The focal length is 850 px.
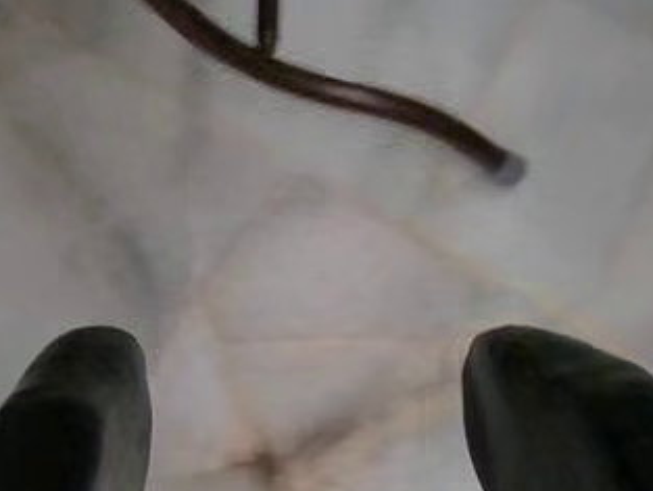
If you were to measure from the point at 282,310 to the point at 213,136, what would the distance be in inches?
6.83

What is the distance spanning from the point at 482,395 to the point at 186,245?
619 mm

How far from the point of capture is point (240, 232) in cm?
70.3

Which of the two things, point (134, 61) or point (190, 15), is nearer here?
point (190, 15)

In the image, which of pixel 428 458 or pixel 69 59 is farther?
pixel 69 59

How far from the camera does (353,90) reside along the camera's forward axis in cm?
62.3

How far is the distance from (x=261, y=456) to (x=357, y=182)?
0.797 ft

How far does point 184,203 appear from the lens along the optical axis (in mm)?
715

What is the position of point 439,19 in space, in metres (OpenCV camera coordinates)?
(0.102, -0.211, 0.827)

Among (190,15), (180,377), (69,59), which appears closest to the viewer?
(190,15)

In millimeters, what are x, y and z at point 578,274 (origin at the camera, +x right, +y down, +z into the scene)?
(197, 24, 700)

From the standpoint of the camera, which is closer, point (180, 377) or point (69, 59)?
point (180, 377)

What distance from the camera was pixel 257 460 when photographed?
639 millimetres

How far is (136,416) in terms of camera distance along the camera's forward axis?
3.54 inches

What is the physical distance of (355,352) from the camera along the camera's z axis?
0.67 metres

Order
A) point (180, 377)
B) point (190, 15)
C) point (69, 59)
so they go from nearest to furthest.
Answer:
point (190, 15) → point (180, 377) → point (69, 59)

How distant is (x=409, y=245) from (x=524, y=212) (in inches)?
3.91

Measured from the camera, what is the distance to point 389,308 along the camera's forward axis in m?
0.68

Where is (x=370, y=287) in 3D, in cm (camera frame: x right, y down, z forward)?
(3.4, 3.4, 68.8)

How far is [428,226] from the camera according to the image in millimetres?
709

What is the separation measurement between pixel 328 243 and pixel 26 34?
371mm

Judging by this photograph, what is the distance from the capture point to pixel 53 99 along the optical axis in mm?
772

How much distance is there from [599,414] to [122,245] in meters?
0.66
